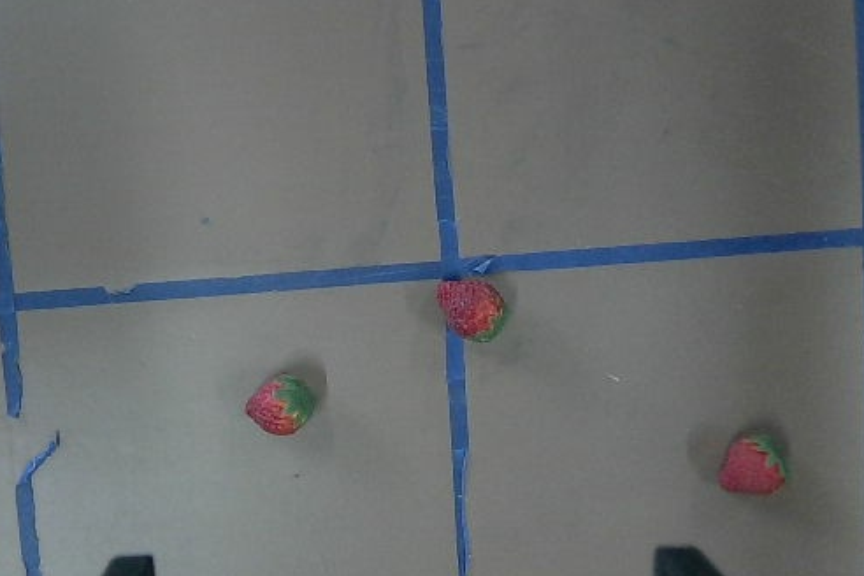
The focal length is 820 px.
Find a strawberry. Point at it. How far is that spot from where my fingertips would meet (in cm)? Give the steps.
Where the fingertips would meet: pixel (399, 570), depth: about 16.0 cm
Strawberry: pixel (473, 308), depth: about 41.9 cm
Forward = object depth - fingertip depth = 41.9 - 16.0 = 25.9 cm
Right of the fingertips: about 5.7 cm
Down from the fingertips: about -4.2 cm
Distance = sqrt(forward^2 + right^2 + down^2) = sqrt(25.9^2 + 5.7^2 + (-4.2)^2) = 26.9 cm
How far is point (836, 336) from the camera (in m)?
0.454
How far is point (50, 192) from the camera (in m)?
0.437
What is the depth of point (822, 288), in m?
0.451
